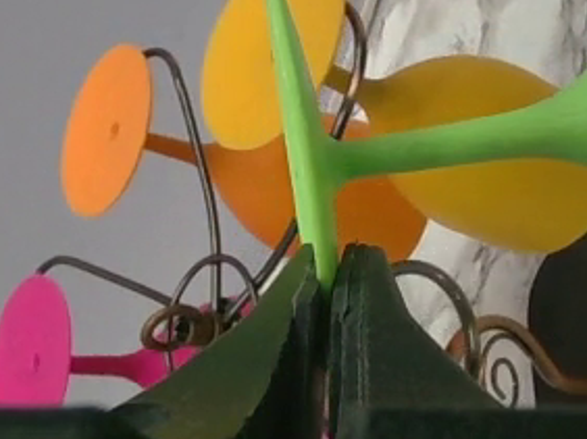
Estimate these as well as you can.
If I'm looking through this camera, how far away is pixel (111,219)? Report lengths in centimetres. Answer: 70.3 centimetres
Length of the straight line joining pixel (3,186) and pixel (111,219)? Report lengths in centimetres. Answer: 9.4 centimetres
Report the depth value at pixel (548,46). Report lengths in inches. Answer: 23.6 inches
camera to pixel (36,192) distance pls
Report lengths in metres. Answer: 0.660 metres
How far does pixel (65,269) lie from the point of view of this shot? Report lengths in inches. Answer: 27.3 inches
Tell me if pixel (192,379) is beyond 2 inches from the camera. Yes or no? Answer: Yes
